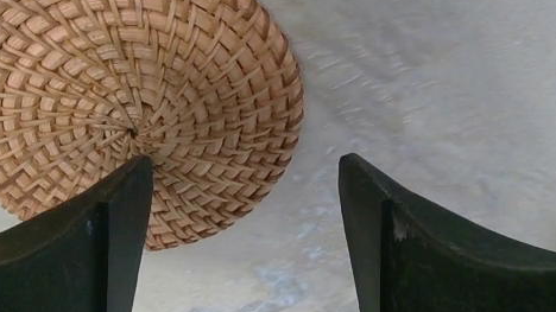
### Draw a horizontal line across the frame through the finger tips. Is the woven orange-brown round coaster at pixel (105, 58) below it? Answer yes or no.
No.

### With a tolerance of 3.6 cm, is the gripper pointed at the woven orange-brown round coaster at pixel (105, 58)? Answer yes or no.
No.

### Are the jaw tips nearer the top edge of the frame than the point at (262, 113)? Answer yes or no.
No.

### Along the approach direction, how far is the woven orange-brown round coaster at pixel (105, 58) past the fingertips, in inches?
0.6

